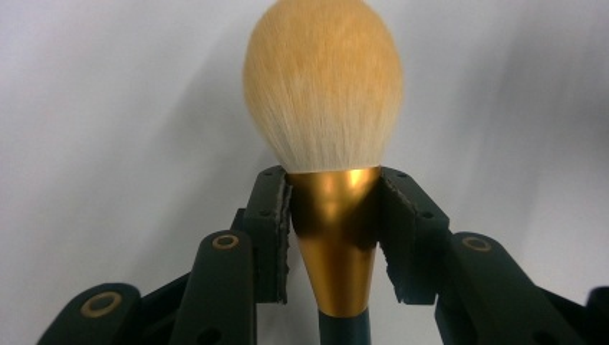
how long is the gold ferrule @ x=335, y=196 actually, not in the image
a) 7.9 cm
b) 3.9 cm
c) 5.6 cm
b

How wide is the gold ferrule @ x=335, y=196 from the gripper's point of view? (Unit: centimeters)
2.0 cm

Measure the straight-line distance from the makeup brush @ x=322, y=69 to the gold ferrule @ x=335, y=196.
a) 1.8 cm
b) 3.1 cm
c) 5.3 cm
b

